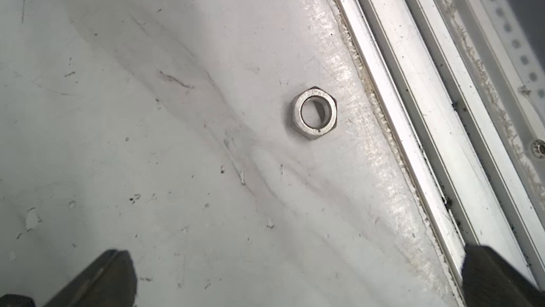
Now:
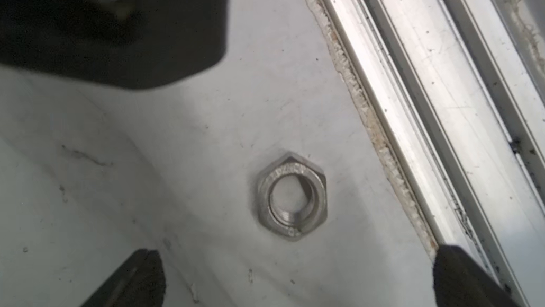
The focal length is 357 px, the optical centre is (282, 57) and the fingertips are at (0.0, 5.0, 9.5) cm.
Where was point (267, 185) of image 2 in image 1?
[297, 108]
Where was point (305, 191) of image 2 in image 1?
[320, 115]
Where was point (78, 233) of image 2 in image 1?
[165, 130]
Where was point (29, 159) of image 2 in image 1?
[136, 78]
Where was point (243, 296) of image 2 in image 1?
[275, 183]
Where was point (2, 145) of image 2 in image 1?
[118, 67]
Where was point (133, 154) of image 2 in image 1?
[208, 82]
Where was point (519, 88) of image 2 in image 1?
[455, 65]
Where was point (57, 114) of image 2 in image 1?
[159, 51]
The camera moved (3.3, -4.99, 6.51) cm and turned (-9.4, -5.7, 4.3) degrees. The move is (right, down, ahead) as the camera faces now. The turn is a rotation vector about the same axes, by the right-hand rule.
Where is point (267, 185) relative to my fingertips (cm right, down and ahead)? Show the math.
Same point in image 1: (297, 108)
Lens distortion: small
With the camera's turn undone = (297, 108) rotated by (9.4, 5.7, -4.3) degrees = (334, 47)
Disparity in y = 47 − 185 = -138 px
Pixels from centre = 47 − 57 = -10 px
Depth = (focal length × move down − pixels from centre × move ahead) / disparity = (357 × (-4.99) − (-10) × 6.51) / (-138) = (-1781.43 − (-65.1)) / (-138) = -1716.33 / (-138) = 12.4 cm
Right of the camera ≈ -0.5 cm
Down from the camera ≈ 4.2 cm
Offset = (right, down, depth) − fingertips = (-0.5, 4.2, 12.4) − (0.0, 5.0, 9.5) = (-0.5, -0.8, 2.9) cm
Would the fingertips close on that exact spot? no
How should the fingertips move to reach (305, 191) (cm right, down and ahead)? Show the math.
Same point in image 1: (320, 115)
Lens distortion: small
With the camera's turn undone = (320, 115) rotated by (9.4, 5.7, -4.3) degrees = (358, 52)
Disparity in y = 52 − 191 = -139 px
Pixels from centre = 52 − 57 = -5 px
Depth = (focal length × move down − pixels from centre × move ahead) / disparity = (357 × (-4.99) − (-5) × 6.51) / (-139) = (-1781.43 − (-32.55)) / (-139) = -1748.88 / (-139) = 12.6 cm
Right of the camera ≈ 0.8 cm
Down from the camera ≈ 4.4 cm
Offset = (right, down, depth) − fingertips = (0.8, 4.4, 12.6) − (0.0, 5.0, 9.5) = (0.8, -0.6, 3.1) cm
Would the fingertips close on that exact spot? no
